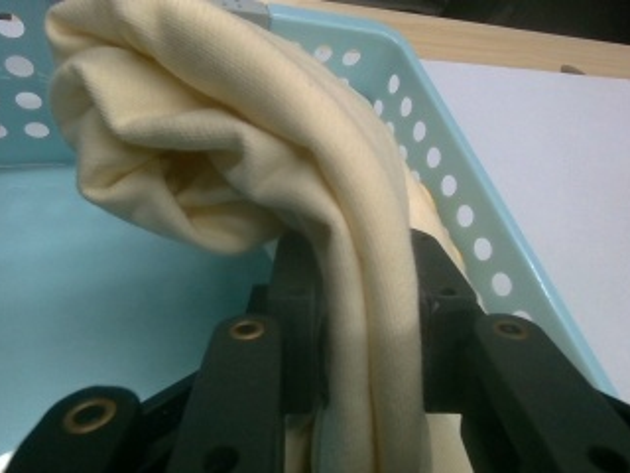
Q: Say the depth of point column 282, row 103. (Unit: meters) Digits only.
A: 0.079
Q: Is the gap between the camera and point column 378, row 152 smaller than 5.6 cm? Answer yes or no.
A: No
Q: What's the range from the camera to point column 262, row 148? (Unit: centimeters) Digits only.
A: 8.3
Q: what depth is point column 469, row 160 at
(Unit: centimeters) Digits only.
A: 16.6
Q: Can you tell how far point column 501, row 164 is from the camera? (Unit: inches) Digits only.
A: 12.6
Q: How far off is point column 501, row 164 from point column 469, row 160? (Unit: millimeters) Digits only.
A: 176
